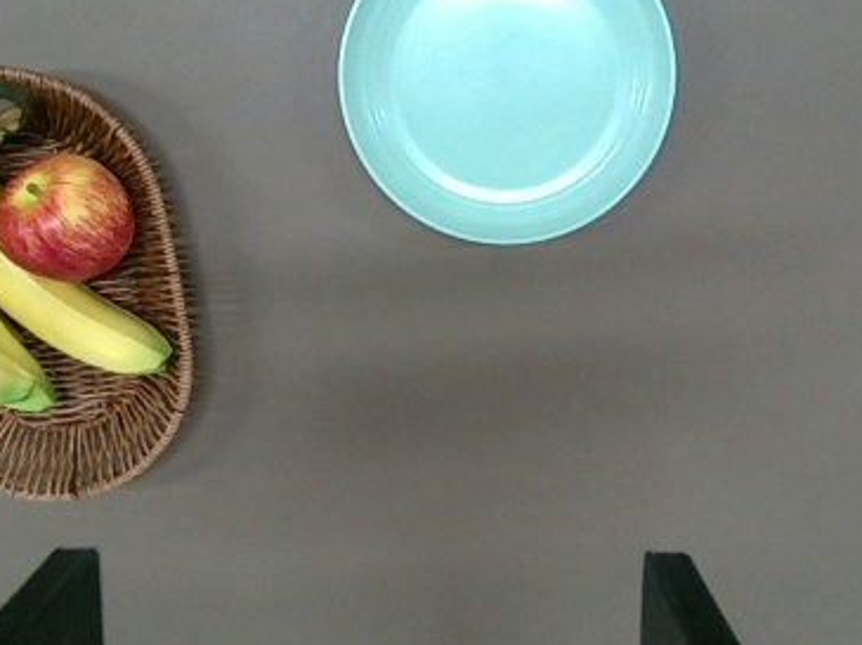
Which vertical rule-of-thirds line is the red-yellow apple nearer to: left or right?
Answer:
left
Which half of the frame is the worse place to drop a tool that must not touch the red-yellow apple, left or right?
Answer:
left
